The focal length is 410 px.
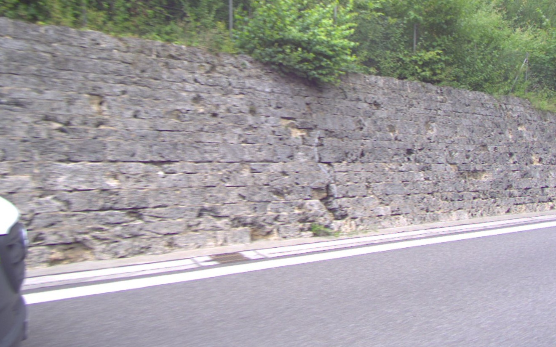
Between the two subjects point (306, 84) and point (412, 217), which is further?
point (412, 217)

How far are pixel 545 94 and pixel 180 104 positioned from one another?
13.1 m

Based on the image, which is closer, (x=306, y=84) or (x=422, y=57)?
(x=306, y=84)

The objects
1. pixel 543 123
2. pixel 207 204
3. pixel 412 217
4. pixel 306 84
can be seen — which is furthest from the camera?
pixel 543 123

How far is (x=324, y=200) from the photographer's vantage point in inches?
309

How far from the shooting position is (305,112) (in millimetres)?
7862

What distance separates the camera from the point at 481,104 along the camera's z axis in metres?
11.5

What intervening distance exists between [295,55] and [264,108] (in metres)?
1.14

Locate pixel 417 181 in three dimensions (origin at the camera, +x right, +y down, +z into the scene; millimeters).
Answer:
(3017, 172, 9275)

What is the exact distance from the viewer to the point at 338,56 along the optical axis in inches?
317

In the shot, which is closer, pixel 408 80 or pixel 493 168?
pixel 408 80

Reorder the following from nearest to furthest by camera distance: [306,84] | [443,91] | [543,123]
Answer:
[306,84]
[443,91]
[543,123]

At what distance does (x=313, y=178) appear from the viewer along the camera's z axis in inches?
301

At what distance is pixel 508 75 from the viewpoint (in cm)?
1290

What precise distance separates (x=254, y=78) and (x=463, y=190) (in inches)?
232

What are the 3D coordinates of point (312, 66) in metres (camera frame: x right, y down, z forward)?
(0.65, -1.98, 7.96)

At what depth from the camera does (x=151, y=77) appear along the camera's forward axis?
6.22m

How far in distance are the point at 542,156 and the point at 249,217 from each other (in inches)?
402

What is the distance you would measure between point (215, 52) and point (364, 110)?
345 cm

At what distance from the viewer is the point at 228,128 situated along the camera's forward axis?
6768 mm

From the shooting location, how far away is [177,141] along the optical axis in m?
6.28

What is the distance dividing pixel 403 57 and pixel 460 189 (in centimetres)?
333

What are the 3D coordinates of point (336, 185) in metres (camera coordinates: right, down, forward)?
(1.09, 0.22, 7.92)
